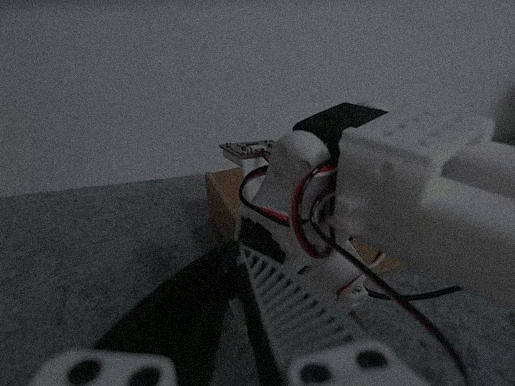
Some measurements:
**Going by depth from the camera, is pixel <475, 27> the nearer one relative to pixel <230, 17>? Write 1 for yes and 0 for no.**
0

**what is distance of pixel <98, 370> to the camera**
I'd say 6.9 centimeters.

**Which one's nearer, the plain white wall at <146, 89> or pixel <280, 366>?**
Pixel <280, 366> is the nearer one.

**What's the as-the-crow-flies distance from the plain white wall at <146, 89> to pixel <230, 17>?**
About 12.5 centimeters, straight-line.

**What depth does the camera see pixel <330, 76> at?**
About 45.8 centimeters.

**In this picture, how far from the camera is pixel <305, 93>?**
About 46.2 centimeters.

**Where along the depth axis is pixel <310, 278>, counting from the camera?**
About 17.0 centimeters.

